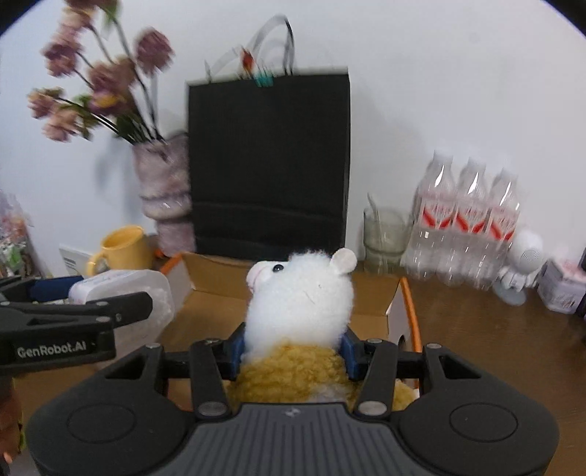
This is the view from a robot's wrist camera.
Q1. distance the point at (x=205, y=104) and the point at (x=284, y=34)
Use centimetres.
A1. 19.0 cm

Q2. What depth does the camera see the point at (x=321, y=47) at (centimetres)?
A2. 34.1 cm

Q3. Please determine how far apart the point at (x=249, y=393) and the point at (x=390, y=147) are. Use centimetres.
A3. 43.3 cm

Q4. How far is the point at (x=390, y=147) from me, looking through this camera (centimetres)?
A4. 40.4 cm

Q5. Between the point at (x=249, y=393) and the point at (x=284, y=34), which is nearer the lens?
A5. the point at (x=249, y=393)

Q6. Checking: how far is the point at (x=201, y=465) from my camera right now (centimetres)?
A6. 3.7 cm

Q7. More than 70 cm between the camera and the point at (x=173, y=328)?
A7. no

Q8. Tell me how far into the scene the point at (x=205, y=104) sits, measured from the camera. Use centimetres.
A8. 34.2 cm

